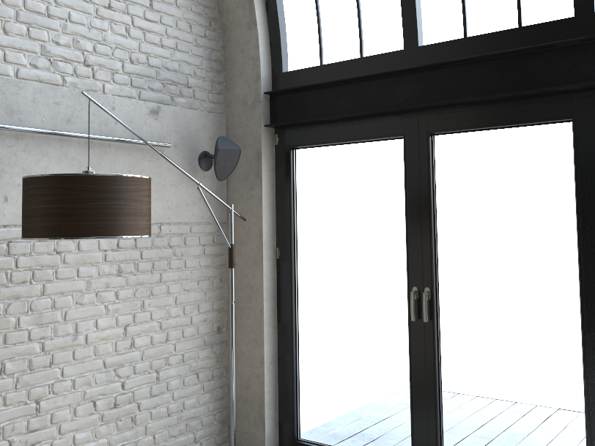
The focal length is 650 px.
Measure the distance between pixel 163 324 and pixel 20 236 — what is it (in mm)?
1141

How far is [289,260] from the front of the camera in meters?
4.55

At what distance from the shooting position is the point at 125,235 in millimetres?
2794

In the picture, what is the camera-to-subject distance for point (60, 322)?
3.67 meters

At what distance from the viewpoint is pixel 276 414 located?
15.2 ft

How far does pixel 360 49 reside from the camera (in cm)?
419

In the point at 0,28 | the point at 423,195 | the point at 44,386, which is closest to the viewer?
the point at 0,28

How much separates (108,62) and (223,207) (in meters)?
1.33

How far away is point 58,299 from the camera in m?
3.65

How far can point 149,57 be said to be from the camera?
13.7 ft

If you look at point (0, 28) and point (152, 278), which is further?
point (152, 278)

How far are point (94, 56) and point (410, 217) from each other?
2.14 metres

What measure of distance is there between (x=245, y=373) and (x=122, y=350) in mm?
984

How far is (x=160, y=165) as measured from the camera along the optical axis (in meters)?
4.23

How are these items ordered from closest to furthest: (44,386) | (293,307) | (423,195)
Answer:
(44,386), (423,195), (293,307)

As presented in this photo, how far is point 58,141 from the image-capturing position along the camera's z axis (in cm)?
364

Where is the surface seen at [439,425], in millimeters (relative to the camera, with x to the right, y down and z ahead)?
(836, 1187, 3898)

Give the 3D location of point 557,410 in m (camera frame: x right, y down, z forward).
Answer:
(2.33, 1.67, 5.89)

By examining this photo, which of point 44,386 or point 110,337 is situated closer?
point 44,386

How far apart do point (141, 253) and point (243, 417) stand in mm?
1417

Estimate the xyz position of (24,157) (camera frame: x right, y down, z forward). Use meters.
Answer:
(-1.46, -0.36, 3.49)

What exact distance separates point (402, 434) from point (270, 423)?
4.30 feet
